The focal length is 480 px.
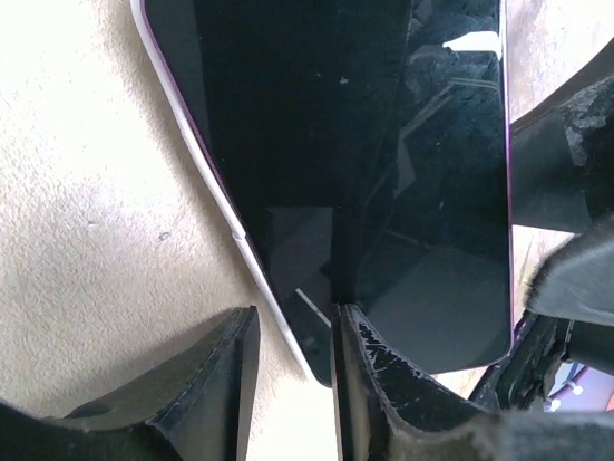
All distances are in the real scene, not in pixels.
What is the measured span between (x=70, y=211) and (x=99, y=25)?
0.041 m

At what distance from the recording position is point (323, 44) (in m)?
0.116

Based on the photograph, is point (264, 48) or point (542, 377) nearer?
point (264, 48)

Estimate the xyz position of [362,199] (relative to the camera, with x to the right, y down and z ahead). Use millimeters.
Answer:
(16, -9, 136)

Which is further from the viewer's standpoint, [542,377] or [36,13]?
[542,377]

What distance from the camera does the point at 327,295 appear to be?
0.484 ft

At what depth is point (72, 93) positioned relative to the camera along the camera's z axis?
10.4cm

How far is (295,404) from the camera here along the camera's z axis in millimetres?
181

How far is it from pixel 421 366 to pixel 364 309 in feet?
0.110

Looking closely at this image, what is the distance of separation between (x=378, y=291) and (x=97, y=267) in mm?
81

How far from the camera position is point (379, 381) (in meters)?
0.086

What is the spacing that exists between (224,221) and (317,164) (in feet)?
0.105

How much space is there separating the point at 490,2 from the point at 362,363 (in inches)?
3.59

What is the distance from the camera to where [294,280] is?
5.65 inches

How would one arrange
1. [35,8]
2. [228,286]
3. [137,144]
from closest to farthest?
[35,8] < [137,144] < [228,286]

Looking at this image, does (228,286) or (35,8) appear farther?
(228,286)

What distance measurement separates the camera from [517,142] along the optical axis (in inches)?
5.62

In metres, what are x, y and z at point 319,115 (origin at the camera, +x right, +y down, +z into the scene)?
(0.003, -0.029, 0.123)

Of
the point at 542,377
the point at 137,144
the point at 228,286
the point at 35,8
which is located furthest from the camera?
the point at 542,377

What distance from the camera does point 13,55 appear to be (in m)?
0.095

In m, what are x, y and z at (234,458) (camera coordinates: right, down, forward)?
(-0.018, 0.056, 0.118)

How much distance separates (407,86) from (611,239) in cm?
6.0

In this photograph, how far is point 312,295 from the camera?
5.78 inches
